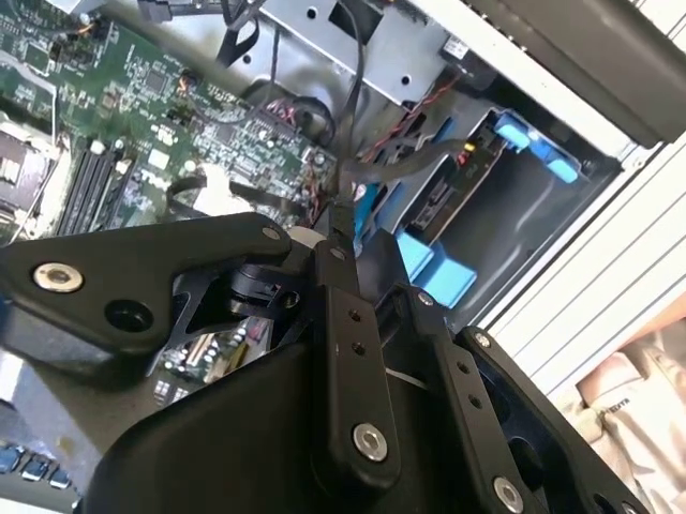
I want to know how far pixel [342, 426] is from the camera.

I'd say 6.4 cm.

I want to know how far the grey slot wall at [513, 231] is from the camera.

I'd say 25.1 cm.

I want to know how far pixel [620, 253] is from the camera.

I'd say 41.5 cm.

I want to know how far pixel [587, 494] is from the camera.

I'd say 7.7 cm.

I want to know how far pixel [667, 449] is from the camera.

I'd say 54.2 cm.

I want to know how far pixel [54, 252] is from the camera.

I'd say 6.9 cm.

